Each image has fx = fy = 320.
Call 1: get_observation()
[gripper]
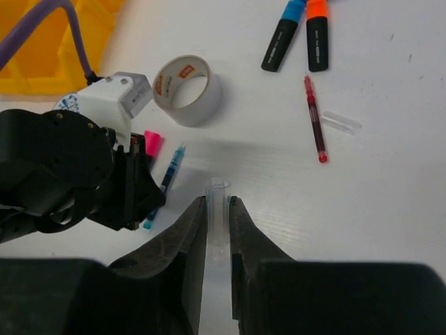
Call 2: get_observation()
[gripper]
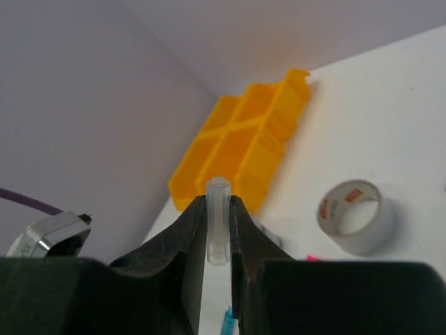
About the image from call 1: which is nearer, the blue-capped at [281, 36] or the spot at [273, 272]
the spot at [273, 272]
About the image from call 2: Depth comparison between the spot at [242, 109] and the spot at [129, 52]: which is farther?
the spot at [129, 52]
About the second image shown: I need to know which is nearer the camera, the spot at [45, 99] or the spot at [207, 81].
the spot at [45, 99]
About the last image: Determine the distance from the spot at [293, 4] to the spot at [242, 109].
around 234 millimeters
